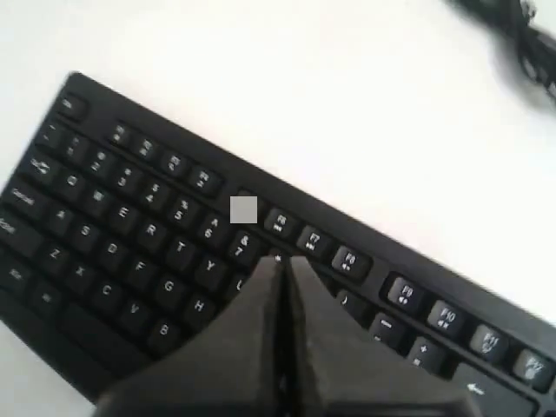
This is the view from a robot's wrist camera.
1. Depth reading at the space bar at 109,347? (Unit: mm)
The distance between the lens and the space bar at 109,347 is 224mm.
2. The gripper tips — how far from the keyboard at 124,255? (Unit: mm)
From the fingertips, the distance to the keyboard at 124,255 comes to 138mm.
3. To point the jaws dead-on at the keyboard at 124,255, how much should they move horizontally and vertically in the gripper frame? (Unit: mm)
To center the keyboard at 124,255 on the tool axis, the gripper moves 82mm to the left and 39mm down.
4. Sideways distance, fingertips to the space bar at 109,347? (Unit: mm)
The left-right offset of the space bar at 109,347 with respect to the end effector is 88mm to the left.
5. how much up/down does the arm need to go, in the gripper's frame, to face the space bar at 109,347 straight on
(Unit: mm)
The TCP, moving up or down in the tool frame to center on the space bar at 109,347, needs to go 81mm down.
